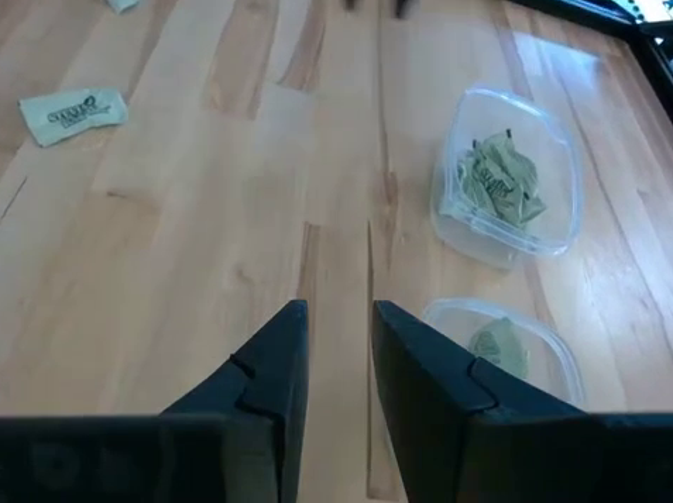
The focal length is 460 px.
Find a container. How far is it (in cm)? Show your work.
Position in the image: (493, 110)
Edge pixels: (440, 156), (580, 208)
Apparent size = √((580 - 440)² + (208 - 156)²) = 149 px
Physical size ≈ 10.6 cm
Distance = focal length · physical size / apparent size = 460 · 10.6 / 149 = 32.7 cm
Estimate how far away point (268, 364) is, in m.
0.073
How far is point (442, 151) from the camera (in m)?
0.370
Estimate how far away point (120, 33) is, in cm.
34.6
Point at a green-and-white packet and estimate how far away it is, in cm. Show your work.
Position in the image: (62, 114)
Edge pixels: (27, 125), (121, 96)
Apparent size = √((121 - 27)² + (125 - 96)²) = 98 px
Physical size ≈ 6.0 cm
Distance = focal length · physical size / apparent size = 460 · 6.0 / 98 = 28.2 cm
